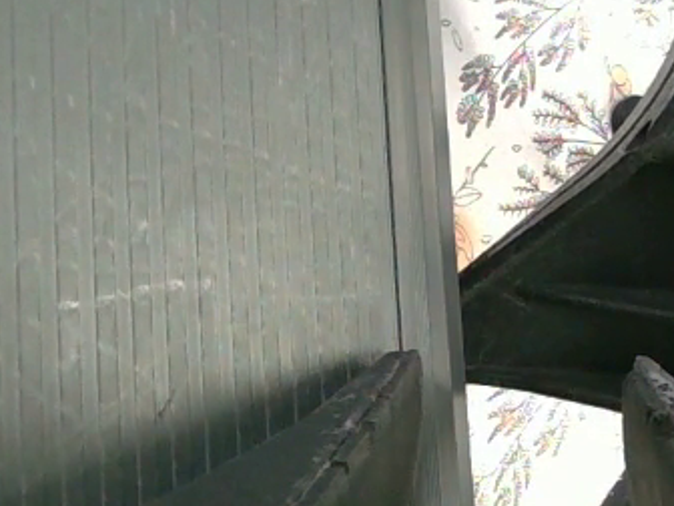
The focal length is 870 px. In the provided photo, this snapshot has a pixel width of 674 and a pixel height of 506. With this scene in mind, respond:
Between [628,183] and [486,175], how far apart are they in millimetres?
121

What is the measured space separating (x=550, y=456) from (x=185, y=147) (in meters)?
0.203

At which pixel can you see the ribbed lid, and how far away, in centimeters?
(31, 77), 13.1 centimeters

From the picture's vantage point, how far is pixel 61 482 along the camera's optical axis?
126 millimetres

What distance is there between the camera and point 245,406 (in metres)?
0.139

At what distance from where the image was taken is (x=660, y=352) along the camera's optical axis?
185 mm

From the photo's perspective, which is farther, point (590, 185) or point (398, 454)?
point (590, 185)

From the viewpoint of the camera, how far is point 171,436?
5.25 inches

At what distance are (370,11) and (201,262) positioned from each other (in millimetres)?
57

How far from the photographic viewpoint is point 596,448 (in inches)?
12.05

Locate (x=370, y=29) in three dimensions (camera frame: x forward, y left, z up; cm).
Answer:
(16.0, -0.7, 4.1)

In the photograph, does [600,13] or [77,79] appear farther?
[600,13]

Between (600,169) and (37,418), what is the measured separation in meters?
0.120

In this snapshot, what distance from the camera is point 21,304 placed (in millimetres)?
126

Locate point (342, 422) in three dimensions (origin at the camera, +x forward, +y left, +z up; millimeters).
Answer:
(111, -1, -21)

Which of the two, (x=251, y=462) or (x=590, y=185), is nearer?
(x=251, y=462)

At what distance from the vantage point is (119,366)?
13.1 centimetres

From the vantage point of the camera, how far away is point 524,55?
31.3 cm
